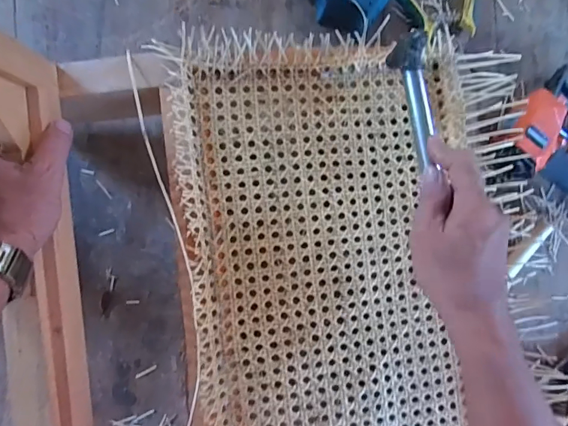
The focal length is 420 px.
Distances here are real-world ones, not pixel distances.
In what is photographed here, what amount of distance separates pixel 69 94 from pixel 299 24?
30.1cm

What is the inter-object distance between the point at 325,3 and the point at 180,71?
0.775ft

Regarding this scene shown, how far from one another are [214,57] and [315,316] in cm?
27.4

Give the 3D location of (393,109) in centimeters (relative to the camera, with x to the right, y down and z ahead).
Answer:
(11.7, -10.9, 45.0)

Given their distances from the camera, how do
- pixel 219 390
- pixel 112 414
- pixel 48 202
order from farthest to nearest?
1. pixel 112 414
2. pixel 219 390
3. pixel 48 202

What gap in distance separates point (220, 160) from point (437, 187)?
20.7 centimetres

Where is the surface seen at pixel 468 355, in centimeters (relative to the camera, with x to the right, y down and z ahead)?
(13.8, 10.6, 30.8)

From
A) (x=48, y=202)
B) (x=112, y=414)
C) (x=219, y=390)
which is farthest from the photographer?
(x=112, y=414)

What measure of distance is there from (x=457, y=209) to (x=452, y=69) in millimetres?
193

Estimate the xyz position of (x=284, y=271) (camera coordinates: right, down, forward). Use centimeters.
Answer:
(0.2, 6.0, 42.7)

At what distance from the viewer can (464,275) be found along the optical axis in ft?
1.020

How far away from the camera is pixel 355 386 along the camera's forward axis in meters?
0.428

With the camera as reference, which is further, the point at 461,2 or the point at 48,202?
the point at 461,2

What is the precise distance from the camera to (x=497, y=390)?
293 mm

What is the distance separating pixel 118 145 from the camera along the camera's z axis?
55.0cm

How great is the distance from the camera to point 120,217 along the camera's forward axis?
549mm

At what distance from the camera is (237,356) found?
1.364ft

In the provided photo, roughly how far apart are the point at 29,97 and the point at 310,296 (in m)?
0.319

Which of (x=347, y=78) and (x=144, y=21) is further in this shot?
(x=144, y=21)

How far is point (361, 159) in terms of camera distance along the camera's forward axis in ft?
1.455

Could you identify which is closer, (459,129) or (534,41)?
(459,129)

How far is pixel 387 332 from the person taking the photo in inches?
17.21

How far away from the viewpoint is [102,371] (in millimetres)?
528
